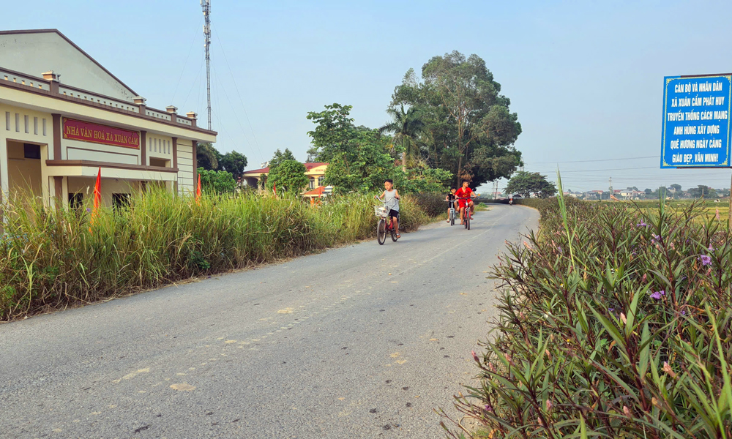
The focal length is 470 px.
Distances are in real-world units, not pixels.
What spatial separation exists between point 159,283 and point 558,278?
6274 millimetres

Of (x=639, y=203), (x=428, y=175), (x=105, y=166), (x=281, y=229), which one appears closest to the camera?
(x=639, y=203)

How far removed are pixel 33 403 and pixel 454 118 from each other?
190 feet

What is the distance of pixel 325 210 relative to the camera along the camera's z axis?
15.2 metres

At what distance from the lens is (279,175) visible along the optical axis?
158 ft

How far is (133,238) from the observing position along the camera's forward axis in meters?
6.98

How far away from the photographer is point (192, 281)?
7516 mm

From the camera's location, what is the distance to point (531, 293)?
117 inches

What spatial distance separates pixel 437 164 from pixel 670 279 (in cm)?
5642

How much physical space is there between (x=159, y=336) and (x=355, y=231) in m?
10.3

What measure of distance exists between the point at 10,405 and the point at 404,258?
24.9 feet

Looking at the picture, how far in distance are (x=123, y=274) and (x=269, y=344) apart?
3.53 metres

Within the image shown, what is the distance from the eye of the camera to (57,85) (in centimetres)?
1595

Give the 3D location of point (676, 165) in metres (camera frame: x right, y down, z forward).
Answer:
(6.04, -1.05, 9.07)

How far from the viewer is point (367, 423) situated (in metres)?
2.83

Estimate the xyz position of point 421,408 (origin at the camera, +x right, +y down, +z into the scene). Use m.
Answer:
(0.36, 1.23, 3.03)

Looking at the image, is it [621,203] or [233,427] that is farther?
[621,203]

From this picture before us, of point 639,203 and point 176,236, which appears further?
point 176,236

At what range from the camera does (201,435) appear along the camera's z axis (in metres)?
2.68

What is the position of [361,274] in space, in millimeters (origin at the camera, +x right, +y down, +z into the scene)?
(-82, 945, 8070)

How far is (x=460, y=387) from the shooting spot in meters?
3.35

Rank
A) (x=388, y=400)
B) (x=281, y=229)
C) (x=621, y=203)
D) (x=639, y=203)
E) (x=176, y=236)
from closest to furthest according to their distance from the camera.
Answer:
(x=388, y=400) < (x=639, y=203) < (x=621, y=203) < (x=176, y=236) < (x=281, y=229)

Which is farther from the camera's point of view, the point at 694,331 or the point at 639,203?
the point at 639,203
